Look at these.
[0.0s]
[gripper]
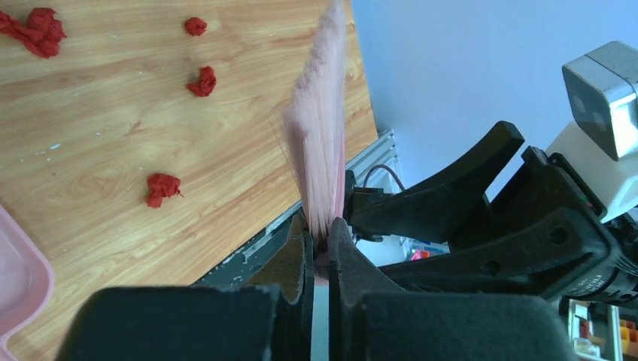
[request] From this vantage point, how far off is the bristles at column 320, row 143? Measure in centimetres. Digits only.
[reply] 13
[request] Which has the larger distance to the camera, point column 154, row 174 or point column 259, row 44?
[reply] point column 259, row 44
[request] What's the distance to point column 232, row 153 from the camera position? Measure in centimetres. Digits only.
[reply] 46
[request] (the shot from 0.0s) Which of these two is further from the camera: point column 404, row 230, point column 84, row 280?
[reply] point column 84, row 280
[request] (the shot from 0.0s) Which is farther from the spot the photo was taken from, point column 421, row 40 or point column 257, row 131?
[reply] point column 421, row 40
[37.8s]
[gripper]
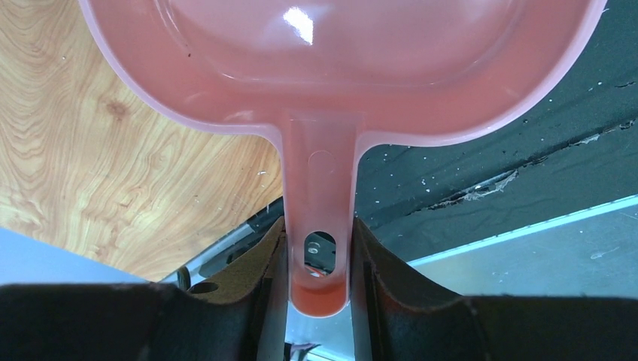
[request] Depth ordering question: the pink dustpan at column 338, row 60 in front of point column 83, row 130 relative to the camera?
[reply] Yes
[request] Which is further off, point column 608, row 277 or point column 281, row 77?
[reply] point column 608, row 277
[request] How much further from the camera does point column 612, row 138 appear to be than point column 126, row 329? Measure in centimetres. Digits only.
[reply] 11
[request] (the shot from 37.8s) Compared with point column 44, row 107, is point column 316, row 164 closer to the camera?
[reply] Yes
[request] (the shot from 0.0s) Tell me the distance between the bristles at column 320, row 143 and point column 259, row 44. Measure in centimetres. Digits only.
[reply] 42
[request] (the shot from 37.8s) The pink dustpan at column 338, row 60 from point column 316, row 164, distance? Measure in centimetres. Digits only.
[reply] 4
